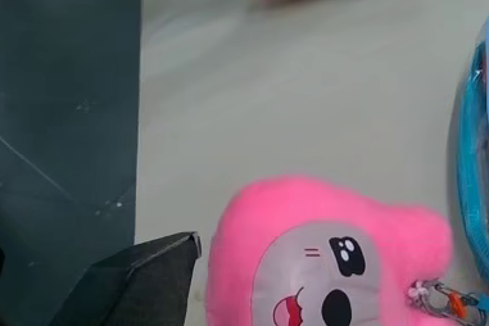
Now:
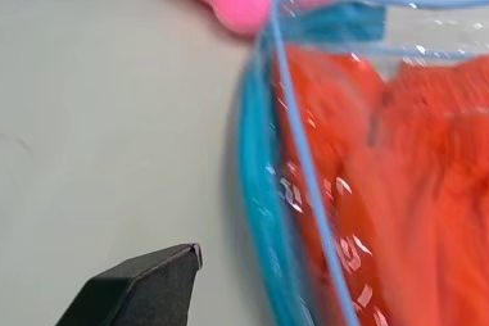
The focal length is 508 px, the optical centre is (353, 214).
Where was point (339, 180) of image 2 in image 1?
moved
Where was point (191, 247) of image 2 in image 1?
on the gripper
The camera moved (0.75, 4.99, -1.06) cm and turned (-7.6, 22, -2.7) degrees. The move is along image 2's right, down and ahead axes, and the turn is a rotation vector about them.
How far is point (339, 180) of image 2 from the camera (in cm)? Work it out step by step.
Match in image 1: it moved, so can't triangulate
Estimated depth ≈ 20.8 cm
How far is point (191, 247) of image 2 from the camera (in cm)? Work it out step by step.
Match in image 1: it moves with the camera, so can't triangulate
Estimated depth ≈ 9.9 cm
